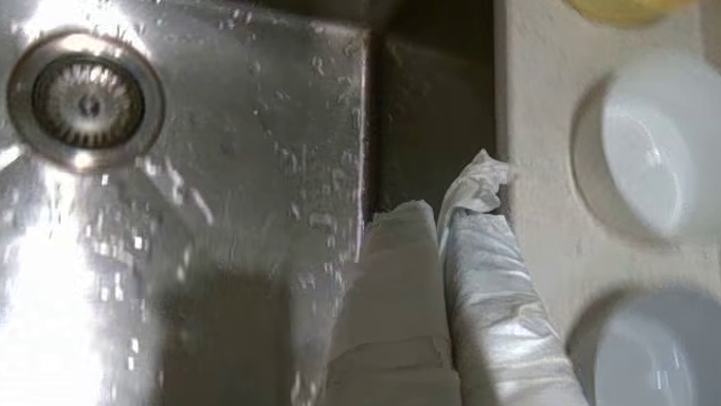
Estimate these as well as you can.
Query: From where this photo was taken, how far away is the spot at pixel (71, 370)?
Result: 52.9 cm
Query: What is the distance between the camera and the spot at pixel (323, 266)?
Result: 60.9 cm
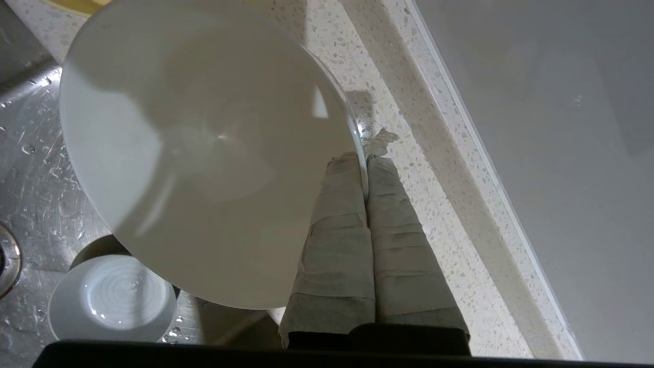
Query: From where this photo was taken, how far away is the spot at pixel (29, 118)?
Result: 35.9 cm
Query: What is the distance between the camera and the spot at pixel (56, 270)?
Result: 38.6 cm
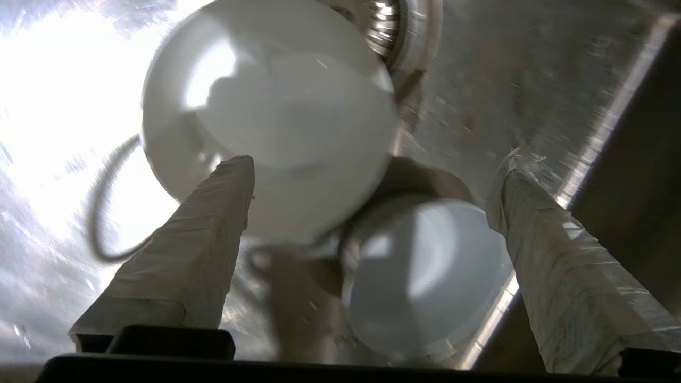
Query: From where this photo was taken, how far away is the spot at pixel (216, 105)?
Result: 21.7 cm
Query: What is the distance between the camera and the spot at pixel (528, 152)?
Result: 28.6 cm
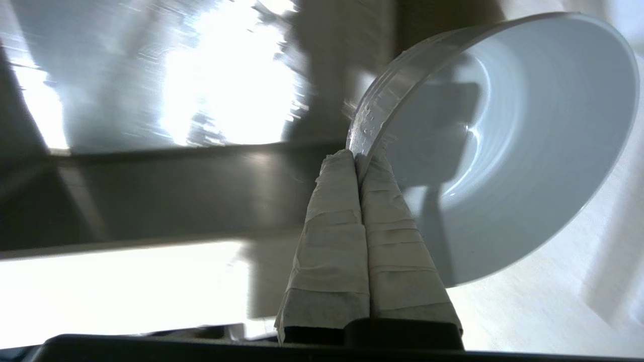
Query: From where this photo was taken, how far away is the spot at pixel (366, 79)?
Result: 44.0 cm
